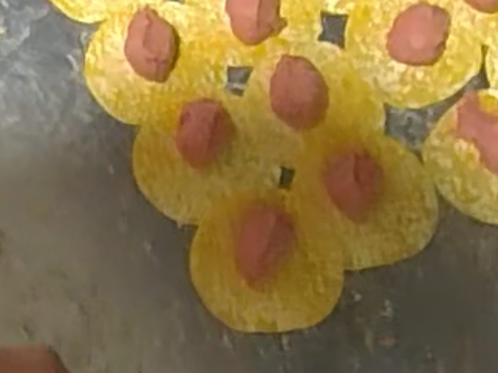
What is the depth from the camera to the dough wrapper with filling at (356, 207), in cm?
50.8
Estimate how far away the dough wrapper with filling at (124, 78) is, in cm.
53.4
